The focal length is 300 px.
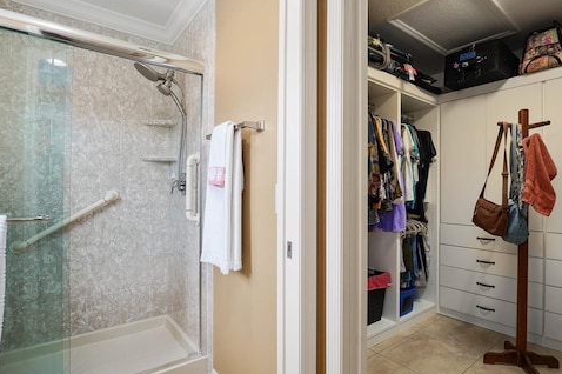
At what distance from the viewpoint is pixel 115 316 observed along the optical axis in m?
2.47

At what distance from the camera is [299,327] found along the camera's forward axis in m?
1.07

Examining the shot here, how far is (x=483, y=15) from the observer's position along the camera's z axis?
204 cm

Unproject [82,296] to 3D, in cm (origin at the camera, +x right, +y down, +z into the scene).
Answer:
(-142, 81, 236)

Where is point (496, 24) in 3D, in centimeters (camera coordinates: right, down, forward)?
(169, -127, 211)

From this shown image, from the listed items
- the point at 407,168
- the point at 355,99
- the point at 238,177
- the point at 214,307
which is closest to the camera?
the point at 355,99

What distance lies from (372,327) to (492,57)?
2330mm

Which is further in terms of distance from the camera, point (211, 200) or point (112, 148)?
point (112, 148)

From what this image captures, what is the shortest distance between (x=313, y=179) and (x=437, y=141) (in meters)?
2.10

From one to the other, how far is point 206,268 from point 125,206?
100 cm

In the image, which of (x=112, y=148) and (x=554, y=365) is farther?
(x=112, y=148)

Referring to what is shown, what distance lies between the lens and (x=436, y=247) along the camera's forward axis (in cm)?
265

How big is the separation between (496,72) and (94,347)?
365cm

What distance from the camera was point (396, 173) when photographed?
2.06 metres

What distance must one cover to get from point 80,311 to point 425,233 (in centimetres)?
285

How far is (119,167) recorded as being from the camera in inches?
99.2

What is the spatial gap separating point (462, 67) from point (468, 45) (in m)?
0.22

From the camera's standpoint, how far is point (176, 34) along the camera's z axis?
101 inches

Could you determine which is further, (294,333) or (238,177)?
(238,177)

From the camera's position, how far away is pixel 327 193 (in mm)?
1060

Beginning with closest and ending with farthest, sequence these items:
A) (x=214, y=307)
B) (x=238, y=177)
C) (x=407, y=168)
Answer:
(x=238, y=177) → (x=214, y=307) → (x=407, y=168)

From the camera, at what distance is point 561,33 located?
191 centimetres

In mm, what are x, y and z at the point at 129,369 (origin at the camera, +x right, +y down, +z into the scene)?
(-923, 1148, 1988)
